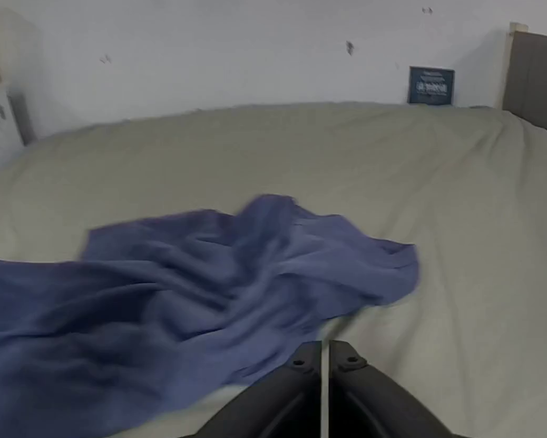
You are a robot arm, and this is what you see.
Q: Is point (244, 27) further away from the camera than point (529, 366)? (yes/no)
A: yes
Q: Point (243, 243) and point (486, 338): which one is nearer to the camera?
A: point (486, 338)
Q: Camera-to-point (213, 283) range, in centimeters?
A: approximately 29.7 cm
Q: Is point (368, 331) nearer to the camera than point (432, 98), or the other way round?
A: point (368, 331)
